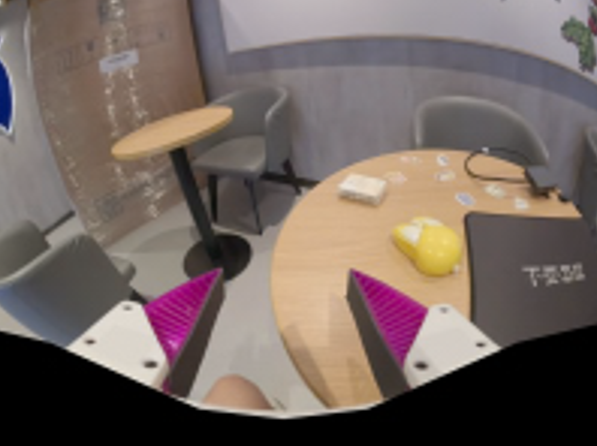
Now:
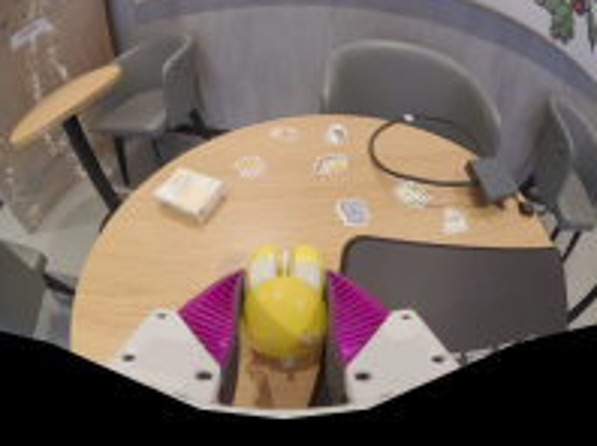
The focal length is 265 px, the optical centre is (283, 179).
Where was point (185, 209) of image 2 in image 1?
[367, 195]
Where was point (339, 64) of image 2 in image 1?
[424, 117]
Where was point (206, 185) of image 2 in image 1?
[376, 183]
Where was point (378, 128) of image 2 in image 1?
[467, 156]
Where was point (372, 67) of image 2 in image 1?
[448, 120]
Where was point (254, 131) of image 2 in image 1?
[389, 158]
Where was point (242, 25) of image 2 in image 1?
[333, 83]
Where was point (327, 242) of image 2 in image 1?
[453, 215]
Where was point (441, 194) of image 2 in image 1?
[512, 190]
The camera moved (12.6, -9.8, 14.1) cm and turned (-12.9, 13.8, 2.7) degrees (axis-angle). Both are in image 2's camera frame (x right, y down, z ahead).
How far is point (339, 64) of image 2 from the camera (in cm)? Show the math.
In image 1: (424, 117)
Lens distortion: too large to triangulate
Depth by eye: about 78.2 cm
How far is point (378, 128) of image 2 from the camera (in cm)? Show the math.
In image 1: (467, 156)
Lens distortion: too large to triangulate
Depth by eye: about 36.9 cm
